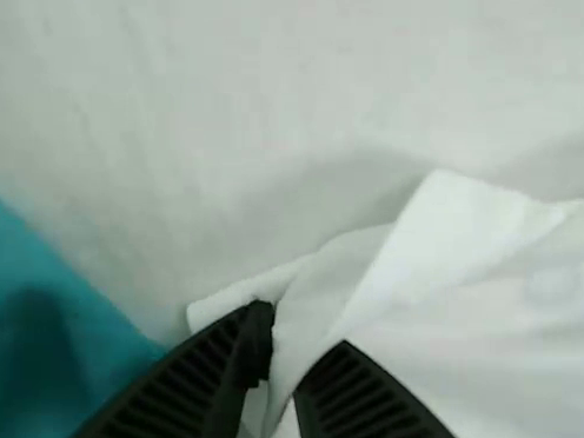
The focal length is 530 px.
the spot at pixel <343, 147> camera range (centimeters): 13.0
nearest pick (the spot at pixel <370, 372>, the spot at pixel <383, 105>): spot at pixel <370, 372>
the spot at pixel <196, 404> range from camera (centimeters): 9.6
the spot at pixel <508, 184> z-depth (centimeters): 13.2
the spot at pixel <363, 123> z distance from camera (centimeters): 12.8
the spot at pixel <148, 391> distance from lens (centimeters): 9.7
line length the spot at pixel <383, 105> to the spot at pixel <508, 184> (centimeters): 3.7
